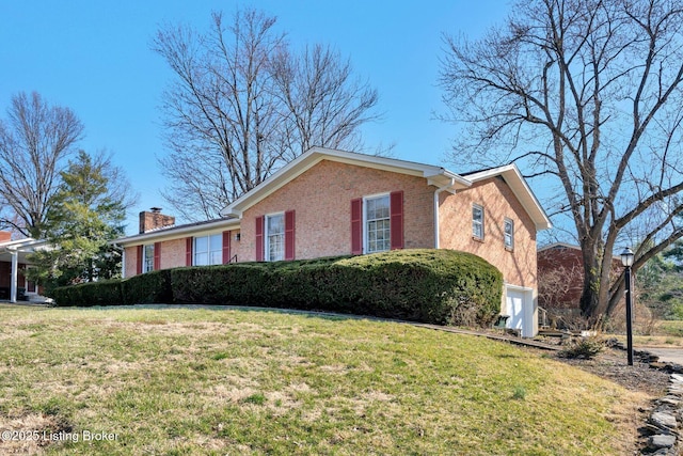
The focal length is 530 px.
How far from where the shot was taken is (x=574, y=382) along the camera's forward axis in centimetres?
764

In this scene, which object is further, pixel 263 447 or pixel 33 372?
pixel 33 372

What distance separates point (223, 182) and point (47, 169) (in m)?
13.5

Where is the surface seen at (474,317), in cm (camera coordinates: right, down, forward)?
(293, 198, 1165)

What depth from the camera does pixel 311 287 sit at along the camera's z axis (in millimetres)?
12969

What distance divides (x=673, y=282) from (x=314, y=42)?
28.6 m

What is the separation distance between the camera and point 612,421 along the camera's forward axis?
20.1ft

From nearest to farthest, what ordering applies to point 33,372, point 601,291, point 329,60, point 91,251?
point 33,372, point 601,291, point 91,251, point 329,60

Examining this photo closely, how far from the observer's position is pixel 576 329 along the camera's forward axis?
15938mm

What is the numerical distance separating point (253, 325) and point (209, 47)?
83.3 feet

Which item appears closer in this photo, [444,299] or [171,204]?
[444,299]

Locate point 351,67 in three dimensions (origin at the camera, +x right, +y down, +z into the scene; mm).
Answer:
(618, -9766, 32188)

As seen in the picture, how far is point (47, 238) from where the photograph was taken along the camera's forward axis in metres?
26.6

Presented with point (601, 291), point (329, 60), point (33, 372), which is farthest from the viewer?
point (329, 60)

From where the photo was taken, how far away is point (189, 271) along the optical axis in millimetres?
15758

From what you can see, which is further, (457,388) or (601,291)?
(601,291)

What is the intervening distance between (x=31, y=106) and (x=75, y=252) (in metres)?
16.3

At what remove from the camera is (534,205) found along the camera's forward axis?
66.8 ft

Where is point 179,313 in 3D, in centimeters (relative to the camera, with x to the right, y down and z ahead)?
(-333, 176, 1087)

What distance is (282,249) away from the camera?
18141 millimetres

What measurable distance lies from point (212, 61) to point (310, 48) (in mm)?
5858

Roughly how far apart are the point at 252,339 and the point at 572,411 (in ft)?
14.5

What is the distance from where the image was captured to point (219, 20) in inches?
1218
